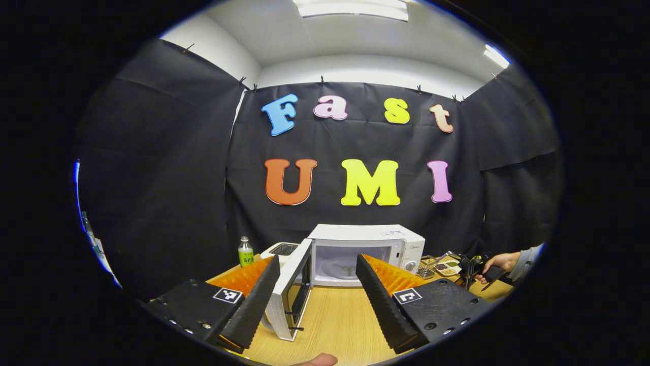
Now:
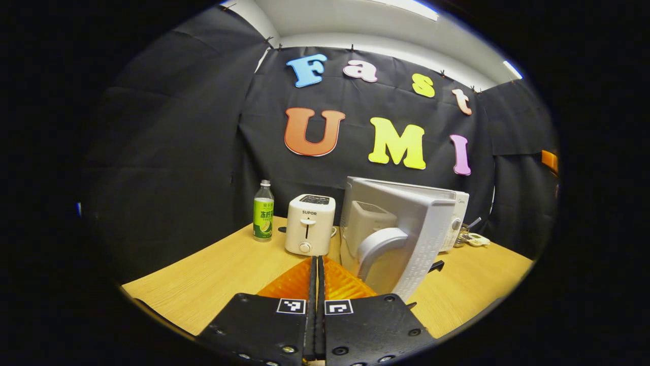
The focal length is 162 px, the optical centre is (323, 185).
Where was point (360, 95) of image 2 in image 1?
[330, 137]
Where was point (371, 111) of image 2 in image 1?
[343, 153]
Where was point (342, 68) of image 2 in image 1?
[312, 108]
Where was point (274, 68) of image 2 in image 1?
[252, 114]
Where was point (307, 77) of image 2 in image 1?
[281, 123]
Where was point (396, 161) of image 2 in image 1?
[368, 202]
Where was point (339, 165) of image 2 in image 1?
[316, 211]
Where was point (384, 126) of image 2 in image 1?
[355, 168]
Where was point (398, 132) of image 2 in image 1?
[370, 172]
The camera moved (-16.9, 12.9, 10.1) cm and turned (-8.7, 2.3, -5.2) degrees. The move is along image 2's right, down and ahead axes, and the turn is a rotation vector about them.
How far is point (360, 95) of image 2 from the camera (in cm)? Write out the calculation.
Same point in image 1: (330, 137)
Lens distortion: too large to triangulate
Estimated depth ~ 78.8 cm
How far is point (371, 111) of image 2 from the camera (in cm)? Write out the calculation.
Same point in image 1: (343, 153)
Lens distortion: too large to triangulate
Estimated depth ~ 79.3 cm
